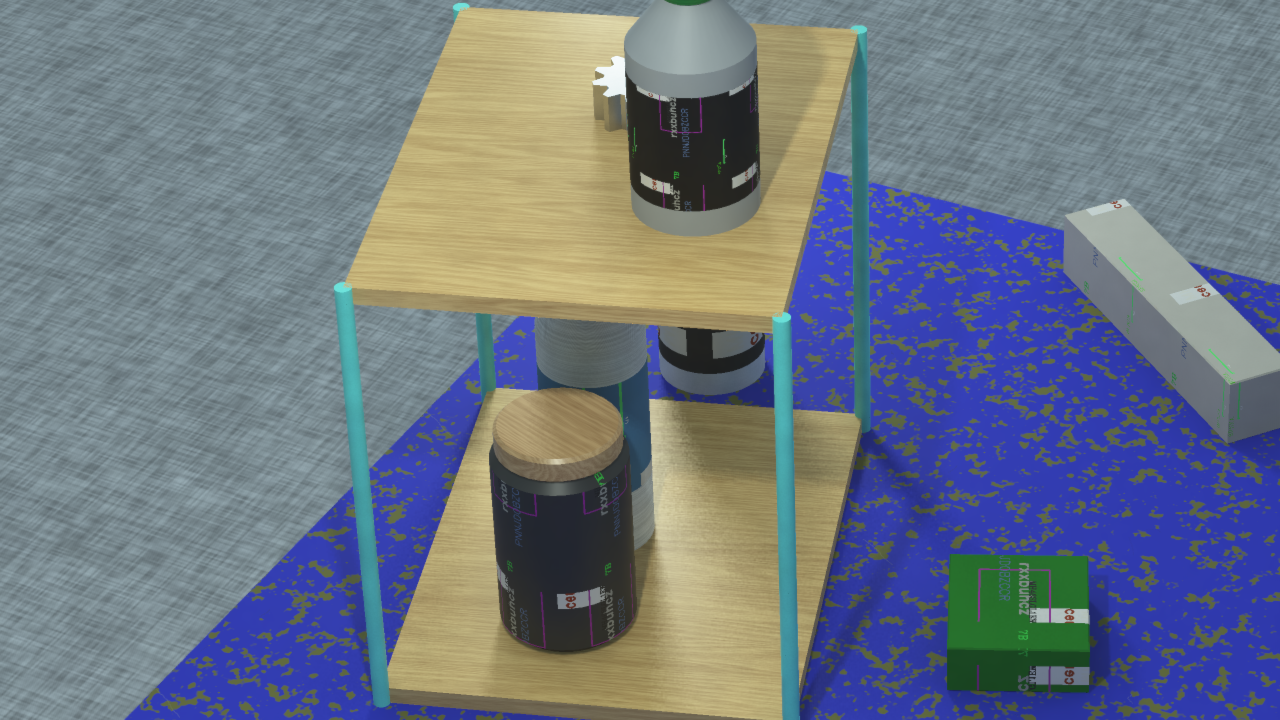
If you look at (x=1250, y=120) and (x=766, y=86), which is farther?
(x=1250, y=120)

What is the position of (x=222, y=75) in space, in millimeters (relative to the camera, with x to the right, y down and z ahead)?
(-428, -292, 4334)

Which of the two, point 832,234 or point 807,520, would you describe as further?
point 832,234

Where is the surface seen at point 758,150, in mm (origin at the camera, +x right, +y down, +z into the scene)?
(60, -105, 2126)

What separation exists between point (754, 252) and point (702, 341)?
1.123ft

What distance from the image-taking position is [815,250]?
2.592 m

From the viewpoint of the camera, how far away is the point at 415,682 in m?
2.246

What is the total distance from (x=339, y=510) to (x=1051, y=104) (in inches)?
76.92

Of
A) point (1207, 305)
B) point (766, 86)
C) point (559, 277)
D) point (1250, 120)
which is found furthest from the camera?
point (1250, 120)

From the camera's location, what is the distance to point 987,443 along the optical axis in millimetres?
2420

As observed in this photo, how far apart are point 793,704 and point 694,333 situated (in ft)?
1.056

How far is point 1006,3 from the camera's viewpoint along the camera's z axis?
14.414 ft

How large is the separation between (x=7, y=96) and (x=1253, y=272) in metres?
1.284

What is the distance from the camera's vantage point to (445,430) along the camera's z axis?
2451 millimetres

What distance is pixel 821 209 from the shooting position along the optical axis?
263.0 centimetres

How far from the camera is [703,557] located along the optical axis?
91.57 inches

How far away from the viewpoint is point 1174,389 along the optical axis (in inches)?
96.72

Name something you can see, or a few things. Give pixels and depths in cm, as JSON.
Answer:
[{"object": "box", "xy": [1018, 623], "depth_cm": 223.7}]
